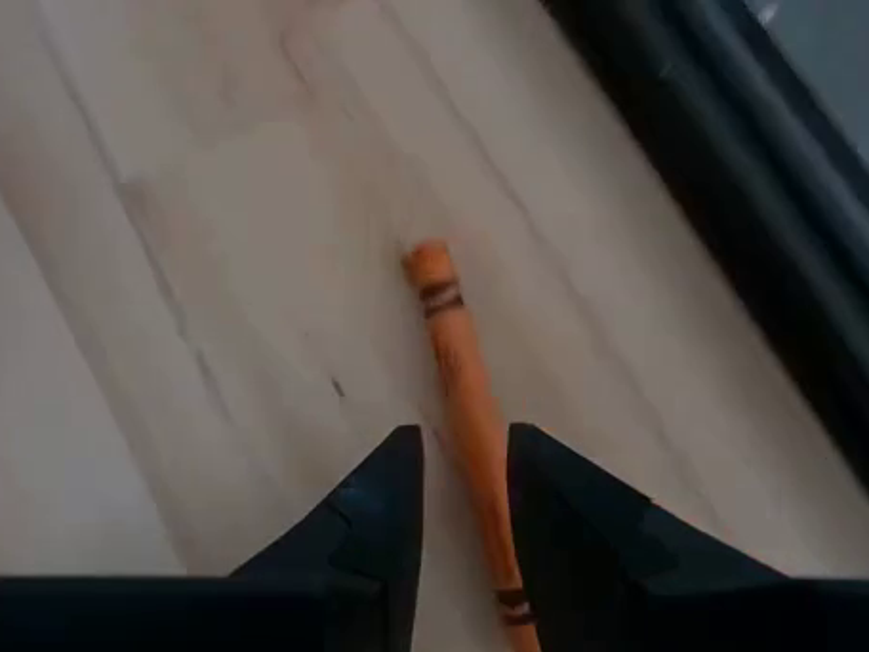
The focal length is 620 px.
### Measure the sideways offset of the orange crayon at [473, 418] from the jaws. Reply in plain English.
It's 3 mm to the right.

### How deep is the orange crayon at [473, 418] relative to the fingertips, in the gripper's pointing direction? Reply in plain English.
Close to 14 mm.

